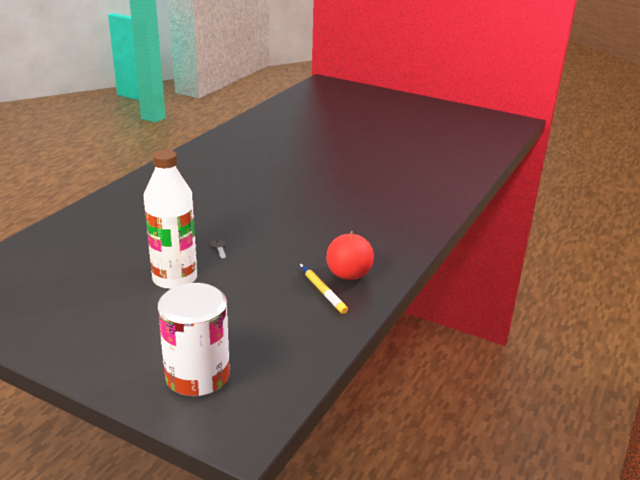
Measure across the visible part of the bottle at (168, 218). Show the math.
Actual size ≈ 6.1 cm
Edge pixels: (146, 220), (192, 216)
Apparent size = √((192 − 146)² + (220 − 216)²) = 46 px
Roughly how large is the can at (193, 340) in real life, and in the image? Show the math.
Actual size ≈ 12.6 cm
Edge pixels: (191, 283), (196, 396)
Apparent size = √((196 − 191)² + (396 − 283)²) = 113 px
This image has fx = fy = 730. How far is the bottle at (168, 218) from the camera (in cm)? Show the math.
Depth = focal length × actual size ÷ apparent size = 730 × 6.1 ÷ 46 = 96.8 cm
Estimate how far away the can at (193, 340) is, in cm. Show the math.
Depth = focal length × actual size ÷ apparent size = 730 × 12.6 ÷ 113 = 81.4 cm
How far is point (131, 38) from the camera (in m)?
3.293
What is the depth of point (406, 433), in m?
1.646
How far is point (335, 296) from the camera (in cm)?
98.3
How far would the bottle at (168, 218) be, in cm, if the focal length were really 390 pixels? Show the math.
Depth = focal length × actual size ÷ apparent size = 390 × 6.1 ÷ 46 = 51.7 cm
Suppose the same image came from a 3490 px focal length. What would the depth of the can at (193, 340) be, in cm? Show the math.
Depth = focal length × actual size ÷ apparent size = 3490 × 12.6 ÷ 113 = 389.2 cm
